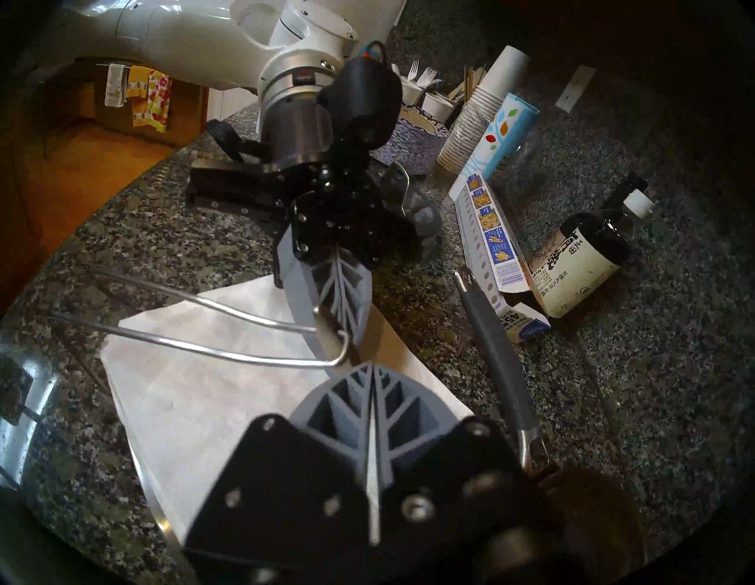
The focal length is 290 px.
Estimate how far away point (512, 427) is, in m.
0.203
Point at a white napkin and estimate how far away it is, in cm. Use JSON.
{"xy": [184, 405], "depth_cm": 13.0}
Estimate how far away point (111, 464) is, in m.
0.129
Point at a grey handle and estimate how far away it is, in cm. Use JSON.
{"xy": [496, 346], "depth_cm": 22.7}
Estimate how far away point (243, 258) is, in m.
0.269
